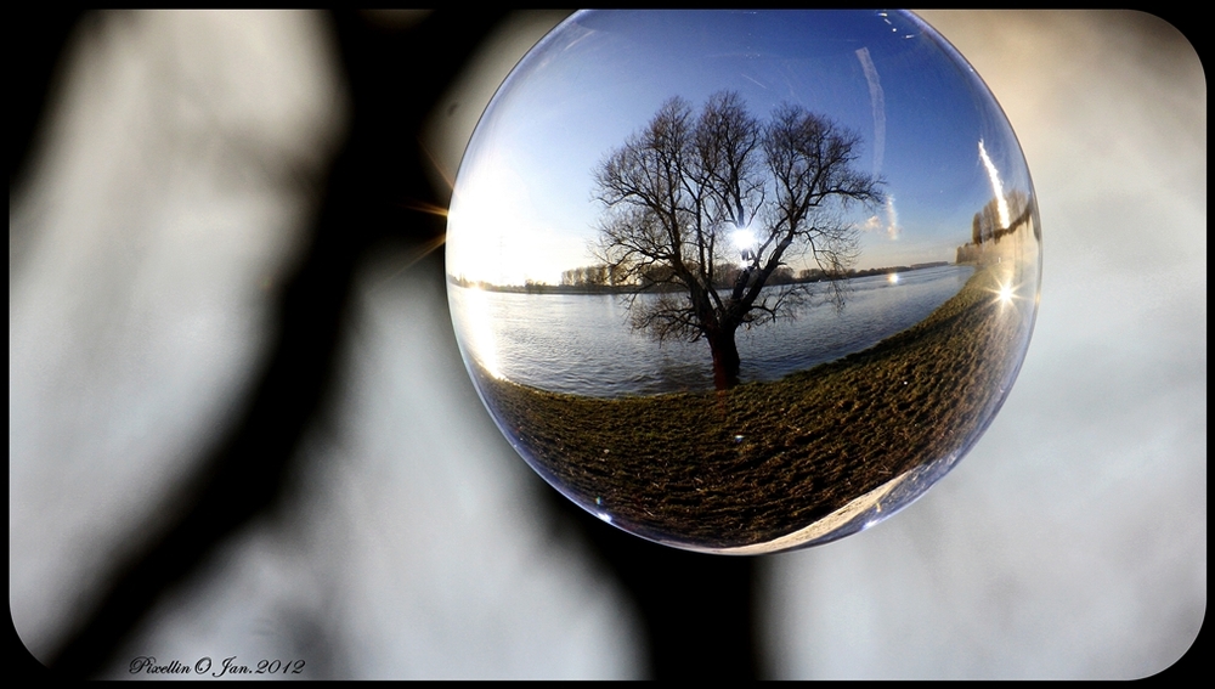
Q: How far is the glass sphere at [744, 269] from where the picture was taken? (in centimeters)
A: Looking through the camera, the glass sphere at [744, 269] is about 10.5 cm away.
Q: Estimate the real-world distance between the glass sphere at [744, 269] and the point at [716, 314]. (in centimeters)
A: A straight line from the glass sphere at [744, 269] to the point at [716, 314] would be 0.7 cm long.
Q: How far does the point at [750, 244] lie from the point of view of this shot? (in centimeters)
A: The camera is separated from the point at [750, 244] by 10.4 cm.
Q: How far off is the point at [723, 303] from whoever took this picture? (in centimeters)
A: In this image, the depth of the point at [723, 303] is roughly 10.7 cm.
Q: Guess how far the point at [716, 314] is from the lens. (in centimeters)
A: The distance between the lens and the point at [716, 314] is 10.7 cm.
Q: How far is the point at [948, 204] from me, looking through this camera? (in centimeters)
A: The point at [948, 204] sits 11.1 cm from the camera.
